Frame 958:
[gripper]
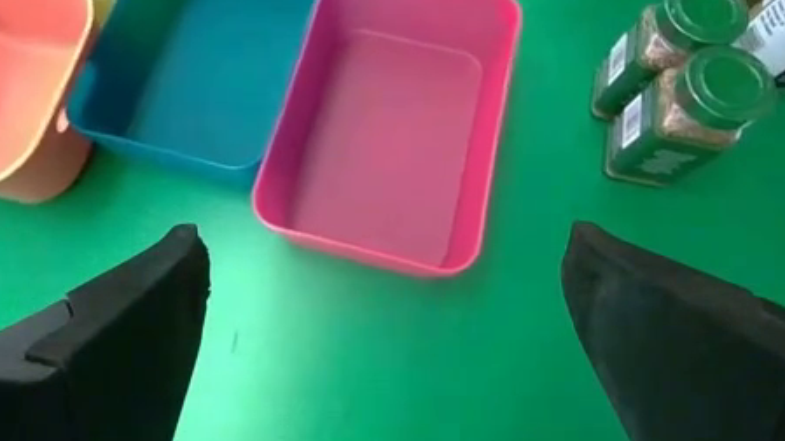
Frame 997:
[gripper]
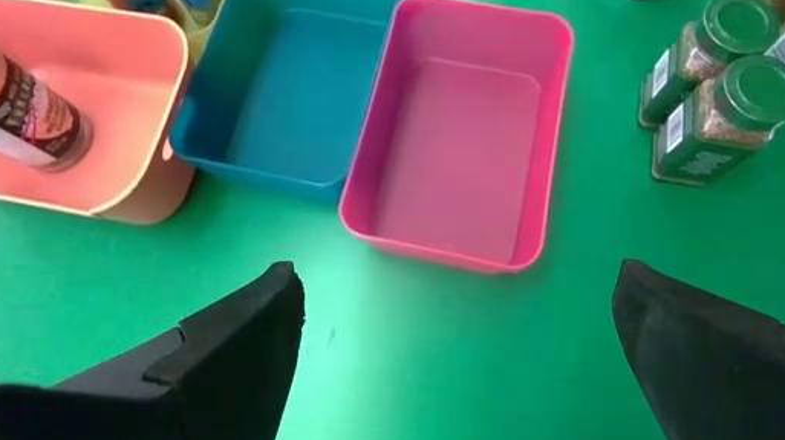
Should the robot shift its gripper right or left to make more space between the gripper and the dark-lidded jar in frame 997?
left
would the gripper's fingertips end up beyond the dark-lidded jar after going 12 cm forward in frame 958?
no
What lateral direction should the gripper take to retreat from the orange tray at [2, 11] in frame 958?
right
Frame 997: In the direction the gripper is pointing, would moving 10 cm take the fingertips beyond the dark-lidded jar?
no
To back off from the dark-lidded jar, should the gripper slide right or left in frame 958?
left
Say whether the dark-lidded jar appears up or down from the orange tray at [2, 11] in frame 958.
down
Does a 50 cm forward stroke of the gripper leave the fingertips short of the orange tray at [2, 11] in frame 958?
no
